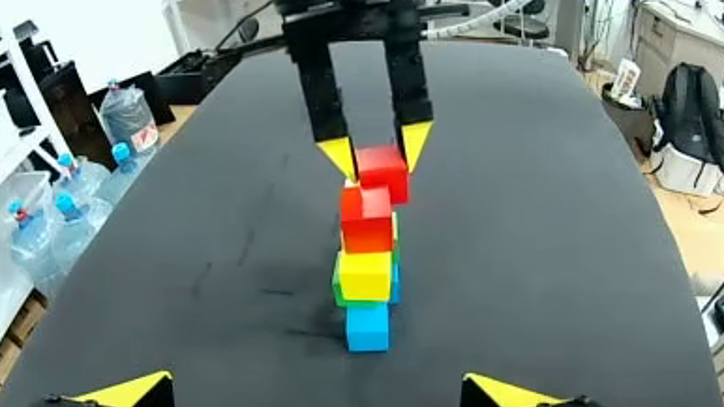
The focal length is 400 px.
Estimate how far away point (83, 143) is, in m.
1.697
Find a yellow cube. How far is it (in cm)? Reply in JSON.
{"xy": [364, 272], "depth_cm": 24.0}
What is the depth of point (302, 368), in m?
0.291
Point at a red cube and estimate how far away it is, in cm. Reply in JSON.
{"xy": [381, 162], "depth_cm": 24.9}
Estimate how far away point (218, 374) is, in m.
0.296
